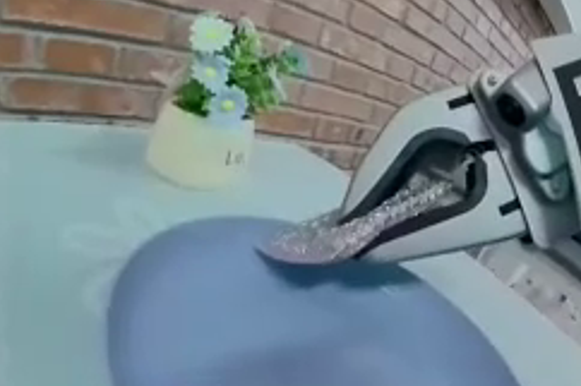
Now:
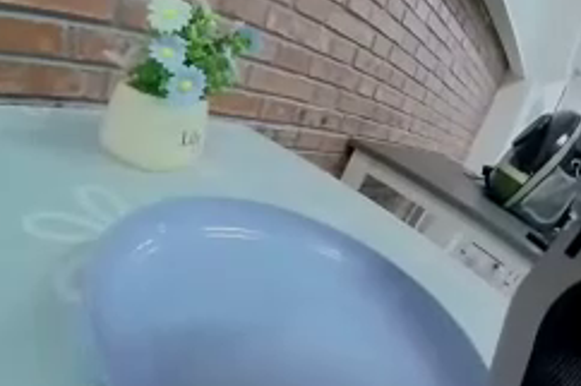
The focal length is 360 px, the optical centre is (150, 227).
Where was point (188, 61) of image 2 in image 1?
[231, 81]
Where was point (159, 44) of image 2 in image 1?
[201, 64]
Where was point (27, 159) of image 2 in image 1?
[73, 175]
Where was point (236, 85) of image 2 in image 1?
[286, 103]
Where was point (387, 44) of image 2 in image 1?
[447, 60]
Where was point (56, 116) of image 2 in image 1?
[105, 134]
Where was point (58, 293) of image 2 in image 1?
[86, 306]
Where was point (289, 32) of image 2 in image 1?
[343, 49]
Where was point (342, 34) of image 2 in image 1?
[399, 51]
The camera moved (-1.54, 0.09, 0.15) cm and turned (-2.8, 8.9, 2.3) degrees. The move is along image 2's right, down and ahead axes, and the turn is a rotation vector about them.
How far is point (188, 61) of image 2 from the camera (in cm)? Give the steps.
Same point in image 1: (231, 81)
Lens distortion: too large to triangulate
Depth ≈ 32.4 cm
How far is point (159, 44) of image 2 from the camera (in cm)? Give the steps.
Same point in image 1: (201, 64)
Lens distortion: too large to triangulate
Depth ≈ 28.6 cm
